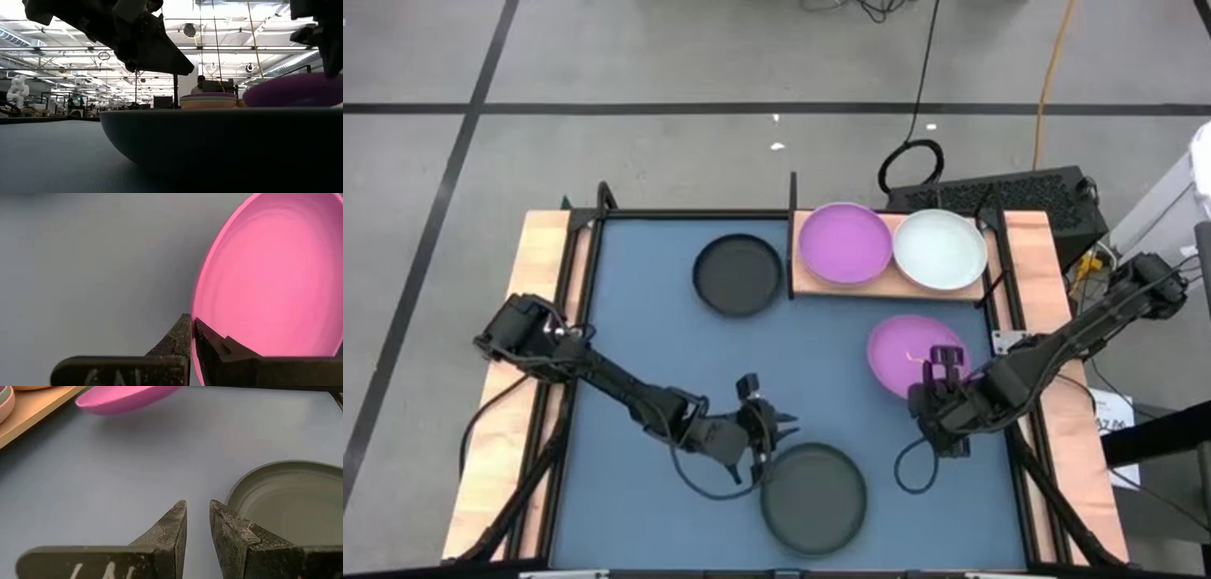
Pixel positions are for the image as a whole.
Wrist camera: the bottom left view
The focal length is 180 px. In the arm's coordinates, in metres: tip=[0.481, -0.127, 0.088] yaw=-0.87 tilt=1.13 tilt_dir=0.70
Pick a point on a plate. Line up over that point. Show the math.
Plate: at (132, 393)
Going straight down, the gripper lands at: (192, 566)
Error right in the picture ≈ -0.073 m
Error up in the picture ≈ 0.178 m
Picture right, in the arm's axes = (cos(yaw), sin(yaw)) = (cos(-0.87), sin(-0.87)) = (0.645, -0.764)
Picture up, in the arm's axes = (-sin(yaw), cos(yaw)) = (0.764, 0.645)
Move = error right * picture right + error up * picture up = -0.073 * (0.645, -0.764) + 0.178 * (0.764, 0.645) = (0.089, 0.171) m
New position = tip + move = (0.481, -0.127) + (0.089, 0.171) = (0.570, 0.044) m
Distance to move = sqrt(0.089^2 + 0.171^2) = 0.193 m
Lined up before moving (within 0.02 m)? 0.193 >= 0.02, so no
